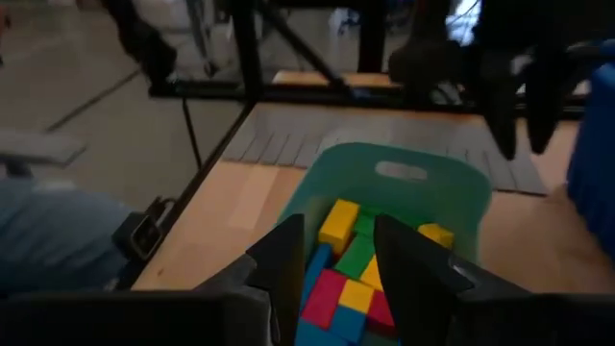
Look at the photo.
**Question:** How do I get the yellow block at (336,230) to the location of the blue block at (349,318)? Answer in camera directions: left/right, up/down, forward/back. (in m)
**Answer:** right: 0.007, down: 0.074, back: 0.067

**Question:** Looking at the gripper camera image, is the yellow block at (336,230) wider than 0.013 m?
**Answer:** yes

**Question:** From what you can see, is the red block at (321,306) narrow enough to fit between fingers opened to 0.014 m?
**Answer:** no

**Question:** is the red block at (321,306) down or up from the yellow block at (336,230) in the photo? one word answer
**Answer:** down

